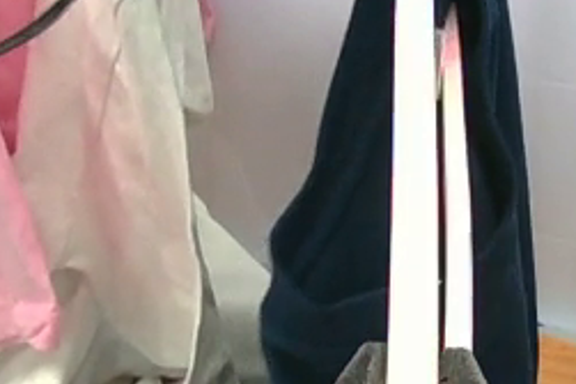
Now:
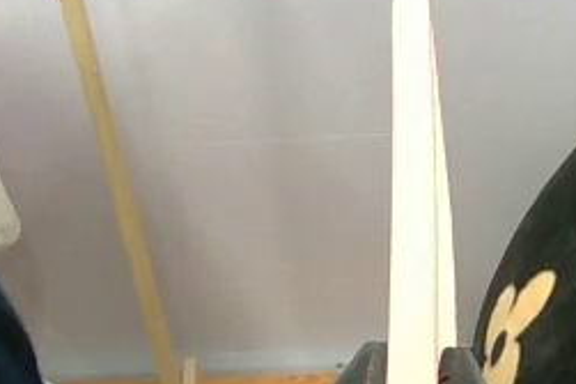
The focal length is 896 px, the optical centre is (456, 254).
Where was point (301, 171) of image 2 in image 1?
[553, 118]
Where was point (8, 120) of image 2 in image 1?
[275, 4]
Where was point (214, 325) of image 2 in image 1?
hidden
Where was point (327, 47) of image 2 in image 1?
out of view
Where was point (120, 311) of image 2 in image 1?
hidden
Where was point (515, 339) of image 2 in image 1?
out of view
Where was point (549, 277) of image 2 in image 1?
out of view
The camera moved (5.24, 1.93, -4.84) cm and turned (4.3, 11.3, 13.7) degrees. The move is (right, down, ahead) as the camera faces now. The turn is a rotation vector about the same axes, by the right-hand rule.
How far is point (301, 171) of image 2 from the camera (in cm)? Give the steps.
Match in image 1: (553, 118)
Lens distortion: small
Corrected for the turn = (553, 118) rotated by (-4.3, -11.3, -13.7) degrees = (350, 188)
Disparity in x = 350 - 301 = 49 px
Pixels from centre = 350 - 456 = -106 px
Depth = (focal length * move right - pixels from centre * move ahead) / disparity = (896 * 5.24 - (-106) * (-4.84)) / 49 = (4695.04 - 513.04) / 49 = 4182 / 49 = 85.3 cm
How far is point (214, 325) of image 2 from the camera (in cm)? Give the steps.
Match in image 1: hidden, so can't triangulate
Depth: about 91.8 cm
